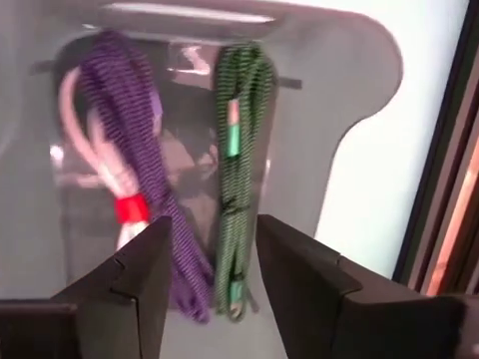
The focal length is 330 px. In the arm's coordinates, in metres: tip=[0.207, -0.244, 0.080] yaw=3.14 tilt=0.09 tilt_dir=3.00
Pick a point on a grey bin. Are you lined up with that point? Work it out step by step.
Grey bin: at (44, 222)
Spot straight below the gripper: (198, 161)
Offset right in the picture ≈ -0.088 m
Offset up in the picture ≈ -0.034 m
Picture right, in the arm's axes = (cos(yaw), sin(yaw)) = (cos(3.14), sin(3.14)) = (-1.000, 0.002)
Picture up, in the arm's axes = (-sin(yaw), cos(yaw)) = (-0.002, -1.000)
Move = offset right * picture right + offset up * picture up = -0.088 * (-1.000, 0.002) + (-0.034) * (-0.002, -1.000) = (0.088, 0.034) m
Target = tip + move = (0.207, -0.244) + (0.088, 0.034) = (0.295, -0.210) m
Length of the move = sqrt(0.088^2 + 0.034^2) = 0.094 m
Lined up (within 0.02 m)? 0.094 >= 0.02, so no
